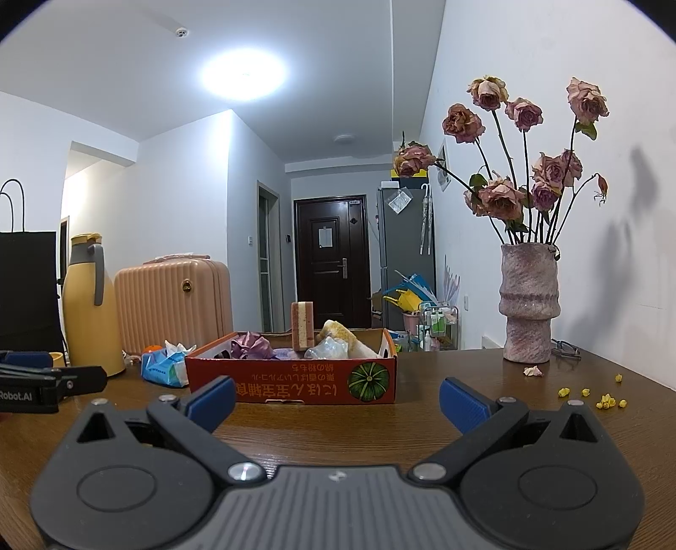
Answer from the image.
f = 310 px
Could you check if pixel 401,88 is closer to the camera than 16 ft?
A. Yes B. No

A.

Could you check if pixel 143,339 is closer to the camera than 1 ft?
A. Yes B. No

B.

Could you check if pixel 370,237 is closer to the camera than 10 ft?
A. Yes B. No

B.

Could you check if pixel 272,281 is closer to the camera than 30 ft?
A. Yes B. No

A.

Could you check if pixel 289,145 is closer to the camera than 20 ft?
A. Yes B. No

A.

